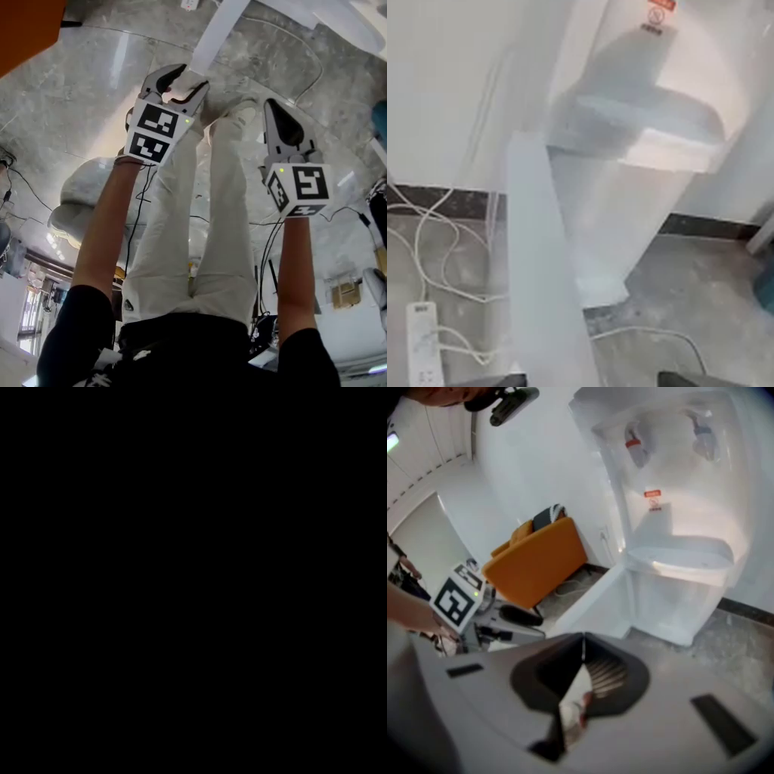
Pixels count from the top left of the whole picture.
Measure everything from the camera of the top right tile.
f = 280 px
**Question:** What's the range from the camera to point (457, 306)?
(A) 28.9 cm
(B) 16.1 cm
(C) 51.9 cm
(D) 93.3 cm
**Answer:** (C) 51.9 cm

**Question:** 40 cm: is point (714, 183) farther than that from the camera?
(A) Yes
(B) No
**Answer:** (A) Yes

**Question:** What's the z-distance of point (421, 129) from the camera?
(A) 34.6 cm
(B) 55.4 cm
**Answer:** (B) 55.4 cm

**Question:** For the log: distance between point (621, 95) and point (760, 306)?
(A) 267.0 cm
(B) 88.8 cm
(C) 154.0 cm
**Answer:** (B) 88.8 cm

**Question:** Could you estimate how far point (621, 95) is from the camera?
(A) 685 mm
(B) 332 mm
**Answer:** (B) 332 mm

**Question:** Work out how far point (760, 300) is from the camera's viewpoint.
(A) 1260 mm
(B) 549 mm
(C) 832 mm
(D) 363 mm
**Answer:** (C) 832 mm

